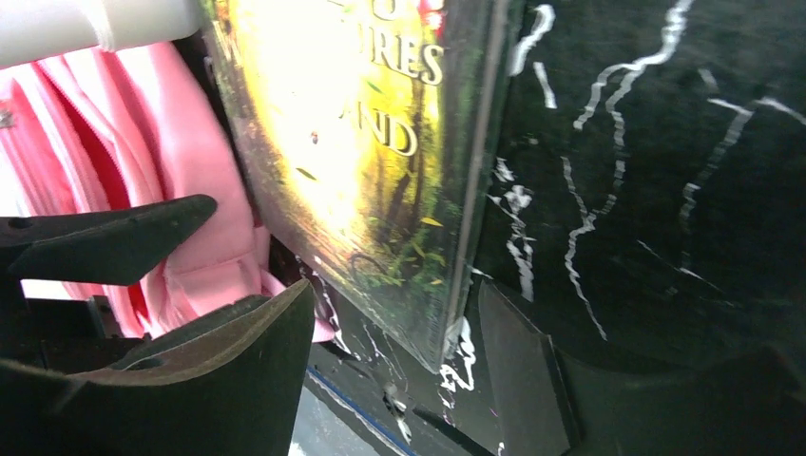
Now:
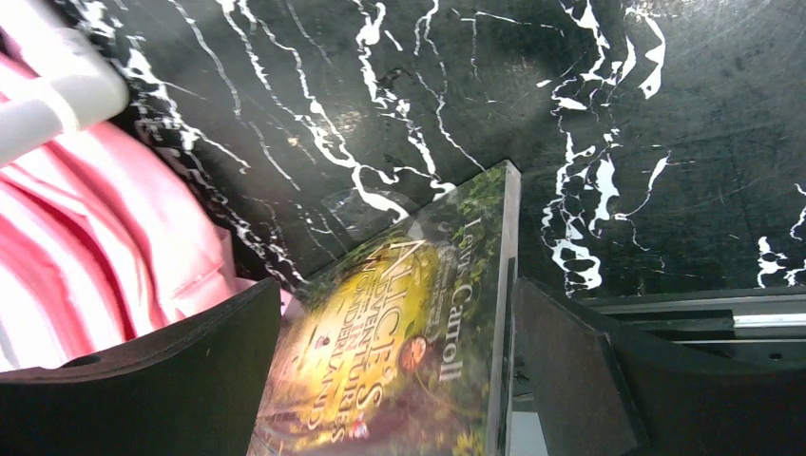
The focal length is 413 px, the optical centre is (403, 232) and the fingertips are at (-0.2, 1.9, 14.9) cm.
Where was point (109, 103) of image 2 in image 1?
[178, 25]
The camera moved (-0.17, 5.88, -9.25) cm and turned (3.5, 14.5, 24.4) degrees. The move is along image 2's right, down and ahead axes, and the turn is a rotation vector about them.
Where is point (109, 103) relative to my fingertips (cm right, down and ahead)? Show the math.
In image 1: (178, 25)
Lens distortion: small
Corrected for the turn = (178, 25) rotated by (-3.5, -14.5, -24.4) degrees = (-53, 169)
Disparity in x = -53 - 109 = -162 px
Pixels from centre = -53 - 403 = -456 px
Depth = (focal length * move right - pixels from centre * move ahead) / disparity = (413 * (-0.17) - (-456) * (-9.25)) / (-162) = (-70.21 - 4218) / (-162) = -4288.21 / (-162) = 26.5 cm
Right of the camera: about -19.1 cm
Down from the camera: about -8.4 cm
Offset = (right, down, depth) - fingertips = (-19.1, -8.4, 26.5) - (-0.2, 1.9, 14.9) = (-18.9, -10.3, 11.6) cm
Would closing now pinch that exact spot? no
